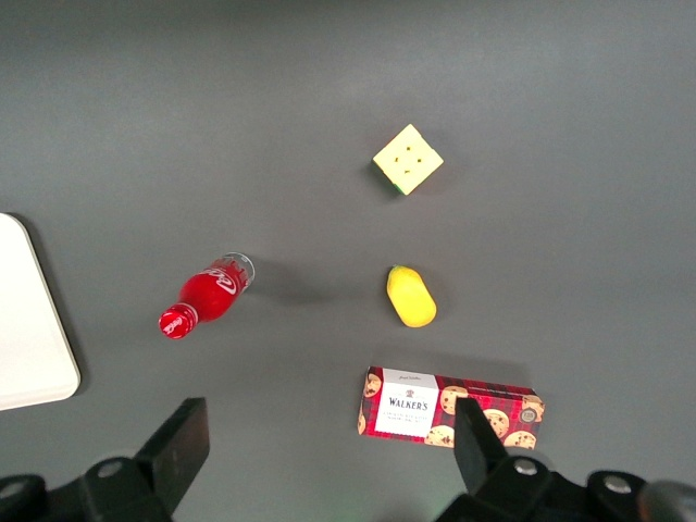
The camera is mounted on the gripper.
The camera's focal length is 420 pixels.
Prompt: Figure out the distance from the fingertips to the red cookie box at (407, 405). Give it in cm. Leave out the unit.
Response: 42.4

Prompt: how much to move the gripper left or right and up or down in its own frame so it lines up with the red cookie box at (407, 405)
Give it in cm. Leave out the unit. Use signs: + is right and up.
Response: (7.9, -18.4)

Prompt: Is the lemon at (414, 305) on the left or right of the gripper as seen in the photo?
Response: right

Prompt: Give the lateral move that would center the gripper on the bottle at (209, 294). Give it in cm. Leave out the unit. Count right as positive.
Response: -13.8

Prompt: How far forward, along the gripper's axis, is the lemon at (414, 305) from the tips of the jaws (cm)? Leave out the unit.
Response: 35.3

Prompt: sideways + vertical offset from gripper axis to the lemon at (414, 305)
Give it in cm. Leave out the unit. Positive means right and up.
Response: (8.3, -4.5)

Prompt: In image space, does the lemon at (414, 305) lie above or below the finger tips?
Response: above

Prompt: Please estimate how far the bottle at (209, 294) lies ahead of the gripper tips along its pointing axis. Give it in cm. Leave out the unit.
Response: 27.2

